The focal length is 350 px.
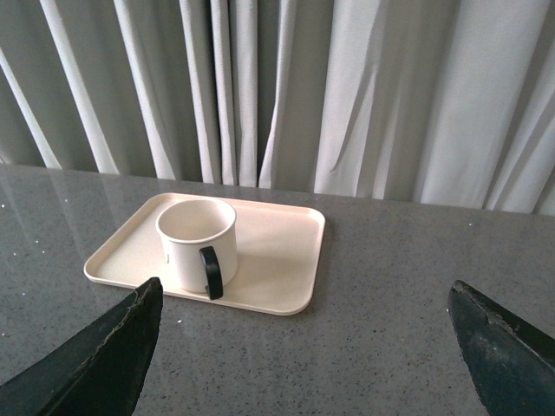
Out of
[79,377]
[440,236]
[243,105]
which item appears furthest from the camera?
[243,105]

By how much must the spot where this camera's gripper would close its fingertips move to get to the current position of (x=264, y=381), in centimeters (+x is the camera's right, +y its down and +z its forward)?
(-2.0, 14.1, 23.0)

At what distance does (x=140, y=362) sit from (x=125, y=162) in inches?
27.64

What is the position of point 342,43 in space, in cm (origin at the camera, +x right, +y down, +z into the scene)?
(8.9, -23.3, 47.6)

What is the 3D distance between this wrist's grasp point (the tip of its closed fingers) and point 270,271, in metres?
0.366

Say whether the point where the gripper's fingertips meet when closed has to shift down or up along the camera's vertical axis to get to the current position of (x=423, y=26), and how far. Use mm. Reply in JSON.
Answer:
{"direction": "up", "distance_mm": 278}

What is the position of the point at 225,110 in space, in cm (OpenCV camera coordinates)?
(-8.9, -17.1, 58.1)

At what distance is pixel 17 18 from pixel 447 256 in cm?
80.1

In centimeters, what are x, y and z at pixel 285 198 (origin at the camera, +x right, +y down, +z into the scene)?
(1.5, -2.6, 63.1)

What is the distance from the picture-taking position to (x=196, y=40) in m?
0.526

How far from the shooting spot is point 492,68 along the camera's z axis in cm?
45.7

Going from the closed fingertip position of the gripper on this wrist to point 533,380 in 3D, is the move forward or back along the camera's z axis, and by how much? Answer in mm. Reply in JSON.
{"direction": "back", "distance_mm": 30}

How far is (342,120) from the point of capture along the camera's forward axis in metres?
0.535

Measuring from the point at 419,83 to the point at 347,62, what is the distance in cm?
12.2

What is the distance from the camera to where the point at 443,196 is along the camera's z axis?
0.590 metres

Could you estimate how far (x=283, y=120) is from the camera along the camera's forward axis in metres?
0.580

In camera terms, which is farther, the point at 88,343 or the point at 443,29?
the point at 443,29

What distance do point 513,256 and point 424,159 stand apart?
201 millimetres

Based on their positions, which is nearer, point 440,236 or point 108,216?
point 440,236

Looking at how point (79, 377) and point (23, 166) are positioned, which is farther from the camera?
point (23, 166)

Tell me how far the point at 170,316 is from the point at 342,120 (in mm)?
373

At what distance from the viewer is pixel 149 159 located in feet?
2.320

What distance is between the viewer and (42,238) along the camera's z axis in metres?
0.529

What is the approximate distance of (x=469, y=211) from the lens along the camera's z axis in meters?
0.590

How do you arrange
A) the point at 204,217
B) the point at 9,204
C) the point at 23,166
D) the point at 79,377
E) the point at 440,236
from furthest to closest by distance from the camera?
1. the point at 23,166
2. the point at 9,204
3. the point at 440,236
4. the point at 204,217
5. the point at 79,377

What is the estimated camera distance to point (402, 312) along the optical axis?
40.2 centimetres

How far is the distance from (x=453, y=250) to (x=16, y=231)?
673 mm
